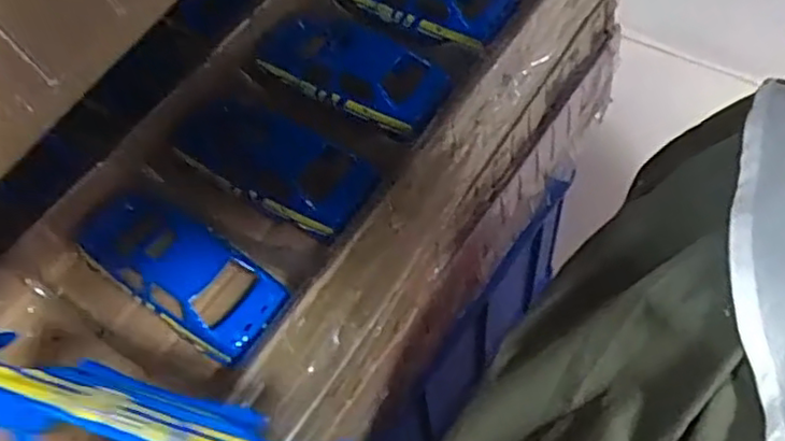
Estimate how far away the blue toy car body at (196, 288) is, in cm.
37.5
